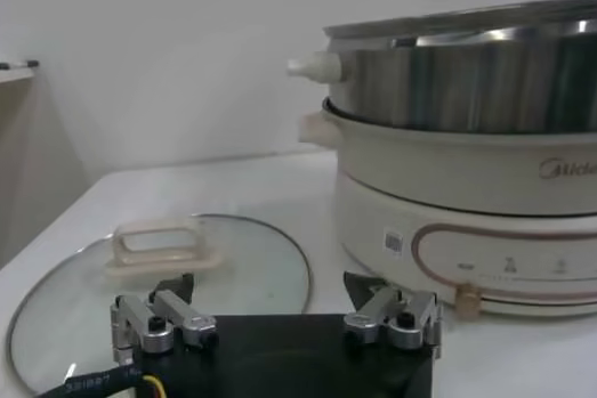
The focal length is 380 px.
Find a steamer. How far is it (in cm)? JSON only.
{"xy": [476, 149], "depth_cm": 24.1}
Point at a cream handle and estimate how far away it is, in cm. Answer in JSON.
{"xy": [162, 245], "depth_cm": 37.8}
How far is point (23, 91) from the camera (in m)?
0.70
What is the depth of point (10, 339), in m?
0.32
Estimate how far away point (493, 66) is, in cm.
22.0
